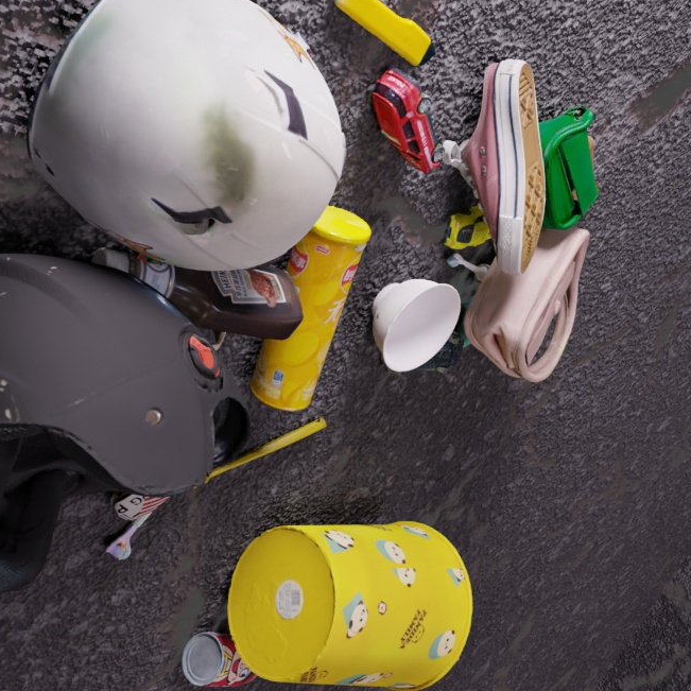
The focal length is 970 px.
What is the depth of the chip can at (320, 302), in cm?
100.5
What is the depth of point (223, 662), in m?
1.245
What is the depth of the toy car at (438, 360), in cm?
123.2
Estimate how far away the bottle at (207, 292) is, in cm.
88.0
